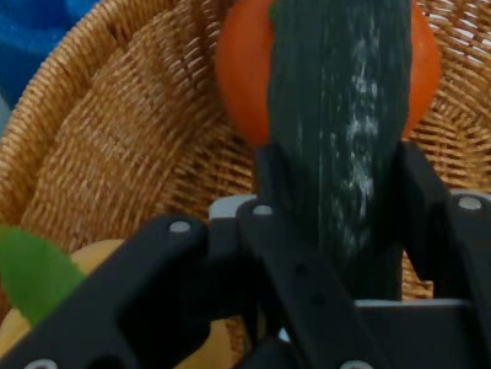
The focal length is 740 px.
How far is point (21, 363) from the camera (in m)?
0.106
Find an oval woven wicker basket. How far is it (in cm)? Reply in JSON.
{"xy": [120, 138], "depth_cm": 33.9}
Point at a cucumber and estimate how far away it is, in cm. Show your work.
Pixel: (341, 53)
Edge pixels: (274, 47), (411, 53)
Size in pixels = √((411 − 274)² + (53 − 47)²) = 137 px
True size ≈ 3.4 cm
Depth = focal length × true size / size in pixels = 740 × 3.4 / 137 = 18.4 cm
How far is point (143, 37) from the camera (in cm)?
34.5
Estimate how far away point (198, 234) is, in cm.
14.4
